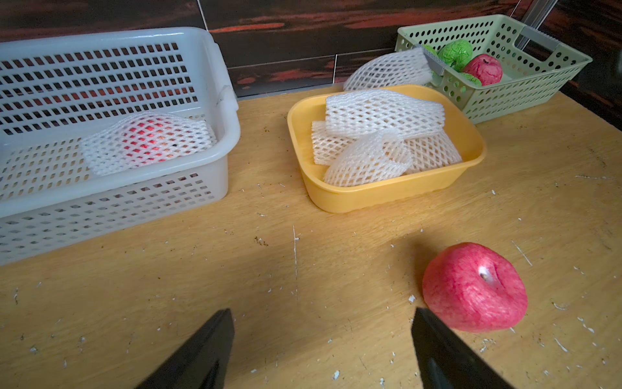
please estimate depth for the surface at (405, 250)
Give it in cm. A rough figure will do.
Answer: From where the picture was taken, the surface at (405, 250) is about 26 centimetres away.
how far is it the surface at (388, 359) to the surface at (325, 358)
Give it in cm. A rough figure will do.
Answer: The surface at (325, 358) lies at a distance from the surface at (388, 359) of about 6 centimetres.
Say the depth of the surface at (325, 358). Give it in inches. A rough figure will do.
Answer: The surface at (325, 358) sits 8 inches from the camera.
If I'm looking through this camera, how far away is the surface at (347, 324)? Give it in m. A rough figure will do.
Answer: The distance from the camera to the surface at (347, 324) is 0.22 metres.
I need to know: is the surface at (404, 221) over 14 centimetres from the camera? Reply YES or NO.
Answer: YES.
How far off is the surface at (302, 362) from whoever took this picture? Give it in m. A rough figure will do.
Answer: Measured from the camera, the surface at (302, 362) is 0.20 metres away.
